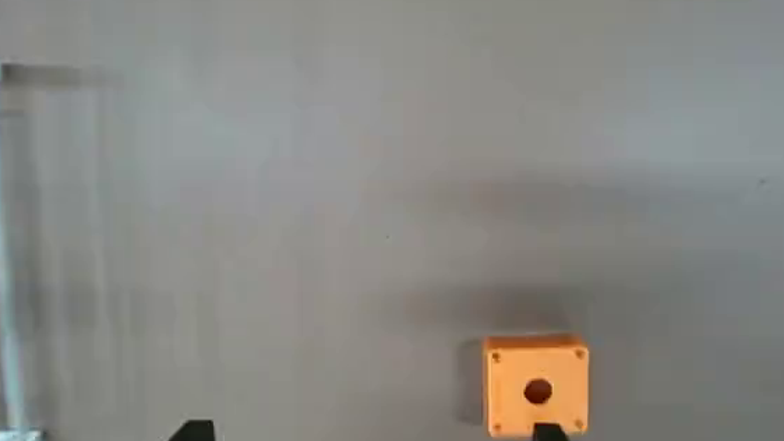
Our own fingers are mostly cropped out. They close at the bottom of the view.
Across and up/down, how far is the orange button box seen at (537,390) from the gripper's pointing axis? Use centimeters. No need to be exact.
11cm to the right and 9cm down
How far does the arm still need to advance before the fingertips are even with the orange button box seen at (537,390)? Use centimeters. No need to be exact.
about 26cm
